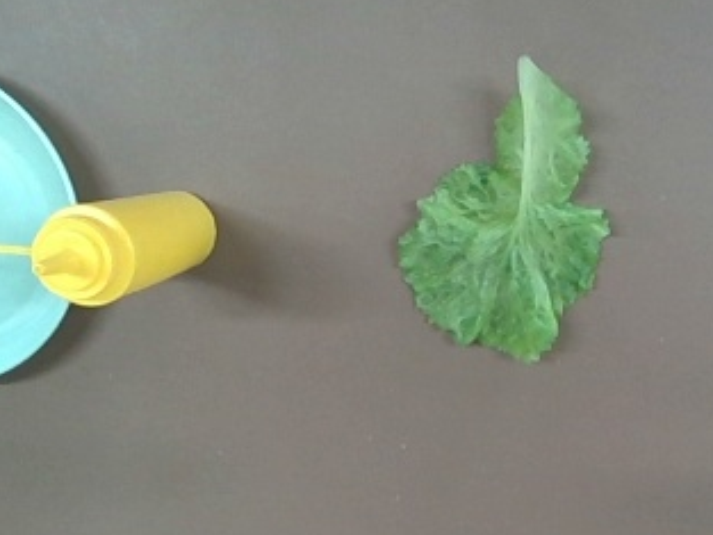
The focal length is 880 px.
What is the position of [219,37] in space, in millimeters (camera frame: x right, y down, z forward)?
(-78, -133, 551)

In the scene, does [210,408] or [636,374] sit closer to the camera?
[636,374]

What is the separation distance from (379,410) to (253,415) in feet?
0.271

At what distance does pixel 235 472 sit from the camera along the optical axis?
58.7cm

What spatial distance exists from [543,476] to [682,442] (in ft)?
0.301

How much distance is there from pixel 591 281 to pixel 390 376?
14.0cm

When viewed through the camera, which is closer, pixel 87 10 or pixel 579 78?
pixel 579 78

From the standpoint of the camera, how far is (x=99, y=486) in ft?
1.980

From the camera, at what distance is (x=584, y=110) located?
0.522 meters

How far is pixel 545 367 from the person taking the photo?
1.789ft

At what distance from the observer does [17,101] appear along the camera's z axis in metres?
0.576

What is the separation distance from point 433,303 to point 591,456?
0.142 meters

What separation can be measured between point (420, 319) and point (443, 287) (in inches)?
1.03

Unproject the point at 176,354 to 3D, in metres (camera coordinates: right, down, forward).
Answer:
(-0.115, 0.057, 0.582)

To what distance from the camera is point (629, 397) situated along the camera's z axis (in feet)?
1.767

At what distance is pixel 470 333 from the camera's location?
1.784 feet

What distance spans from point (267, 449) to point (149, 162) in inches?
7.68

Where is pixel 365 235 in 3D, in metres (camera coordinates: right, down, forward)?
(0.007, -0.018, 0.553)

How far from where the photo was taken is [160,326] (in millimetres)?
582

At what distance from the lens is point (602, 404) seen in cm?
54.2

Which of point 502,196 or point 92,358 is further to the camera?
point 92,358
